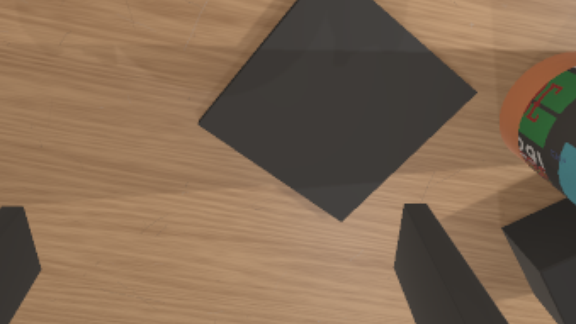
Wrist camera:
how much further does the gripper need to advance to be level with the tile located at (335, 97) Estimated 0.098 metres.
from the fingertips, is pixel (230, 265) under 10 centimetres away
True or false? false
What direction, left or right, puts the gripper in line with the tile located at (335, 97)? I'm going with right.
